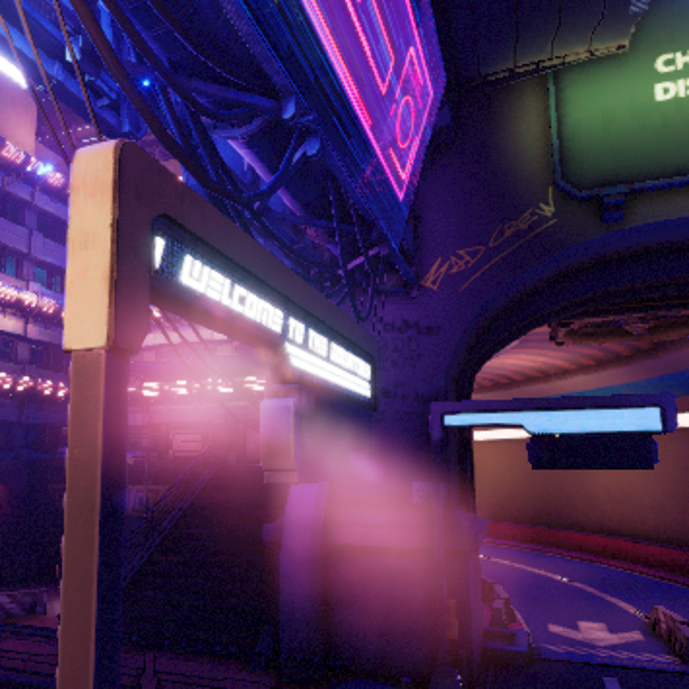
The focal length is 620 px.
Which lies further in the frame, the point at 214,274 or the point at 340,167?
the point at 340,167

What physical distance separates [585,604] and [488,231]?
17.6 m

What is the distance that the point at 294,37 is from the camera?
8158 mm

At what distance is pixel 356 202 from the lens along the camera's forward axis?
1229 cm

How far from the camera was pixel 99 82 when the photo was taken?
816 centimetres

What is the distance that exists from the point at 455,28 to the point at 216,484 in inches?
789

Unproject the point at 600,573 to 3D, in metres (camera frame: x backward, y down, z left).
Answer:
(-34.60, 12.46, -13.61)

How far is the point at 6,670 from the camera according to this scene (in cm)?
1607

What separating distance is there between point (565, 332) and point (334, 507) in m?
13.4

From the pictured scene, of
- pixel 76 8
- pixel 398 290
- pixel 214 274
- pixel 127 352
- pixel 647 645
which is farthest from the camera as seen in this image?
pixel 647 645

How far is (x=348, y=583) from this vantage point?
56.7 feet

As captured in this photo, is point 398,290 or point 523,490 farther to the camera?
point 523,490

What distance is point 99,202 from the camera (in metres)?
2.74

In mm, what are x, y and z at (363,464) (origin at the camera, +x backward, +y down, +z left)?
(-6607, 1295, -178)

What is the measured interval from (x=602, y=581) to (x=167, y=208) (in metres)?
34.7

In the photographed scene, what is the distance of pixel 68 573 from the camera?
247 cm

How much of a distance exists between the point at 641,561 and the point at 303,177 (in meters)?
34.7

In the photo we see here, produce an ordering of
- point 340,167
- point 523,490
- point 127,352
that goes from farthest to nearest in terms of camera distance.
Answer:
point 523,490, point 340,167, point 127,352

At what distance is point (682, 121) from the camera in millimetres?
17003

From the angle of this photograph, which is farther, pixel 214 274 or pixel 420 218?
pixel 420 218

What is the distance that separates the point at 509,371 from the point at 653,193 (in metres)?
26.2

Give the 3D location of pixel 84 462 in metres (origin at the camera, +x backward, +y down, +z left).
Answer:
(-2.55, 0.51, 1.12)

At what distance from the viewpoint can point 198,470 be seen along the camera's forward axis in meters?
27.1
